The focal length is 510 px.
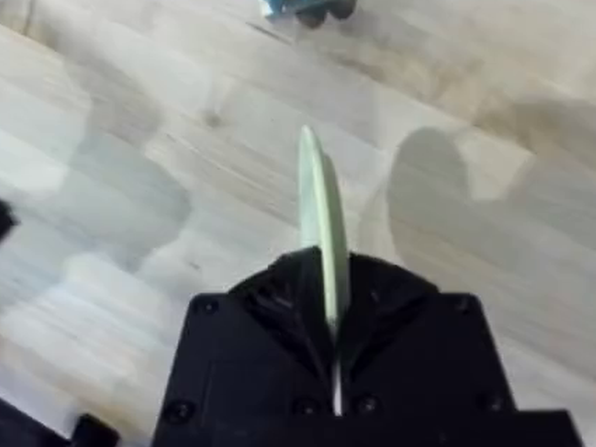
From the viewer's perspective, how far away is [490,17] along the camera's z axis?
1.196 ft

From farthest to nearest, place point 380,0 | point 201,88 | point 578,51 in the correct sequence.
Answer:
point 201,88 → point 380,0 → point 578,51

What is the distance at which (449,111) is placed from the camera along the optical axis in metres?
0.38

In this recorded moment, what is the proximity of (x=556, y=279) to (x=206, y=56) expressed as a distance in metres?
0.33

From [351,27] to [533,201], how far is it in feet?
0.63

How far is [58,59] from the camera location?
1.558 ft

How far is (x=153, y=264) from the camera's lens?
18.93 inches

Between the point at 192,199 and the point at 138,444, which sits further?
the point at 138,444

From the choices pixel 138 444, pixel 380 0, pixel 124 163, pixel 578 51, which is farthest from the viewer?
pixel 138 444

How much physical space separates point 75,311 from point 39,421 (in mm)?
134

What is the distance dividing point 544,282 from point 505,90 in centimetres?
15.0

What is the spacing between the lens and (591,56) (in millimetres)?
350

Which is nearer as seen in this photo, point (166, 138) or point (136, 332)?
point (166, 138)

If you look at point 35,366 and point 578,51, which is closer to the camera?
point 578,51

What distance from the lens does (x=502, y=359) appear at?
0.40 m

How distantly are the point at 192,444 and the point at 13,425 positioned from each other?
0.55 m

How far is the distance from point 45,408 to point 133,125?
311 mm

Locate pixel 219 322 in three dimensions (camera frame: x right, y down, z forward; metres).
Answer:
(-0.022, 0.028, 0.145)

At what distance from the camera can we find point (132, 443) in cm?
52.0

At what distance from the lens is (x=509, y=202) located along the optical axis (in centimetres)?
38.2

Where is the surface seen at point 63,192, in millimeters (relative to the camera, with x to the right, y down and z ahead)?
(-219, -29, 496)

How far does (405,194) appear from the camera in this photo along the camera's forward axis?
40.4 cm

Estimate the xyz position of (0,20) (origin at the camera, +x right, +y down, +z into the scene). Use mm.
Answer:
(-271, -186, 486)
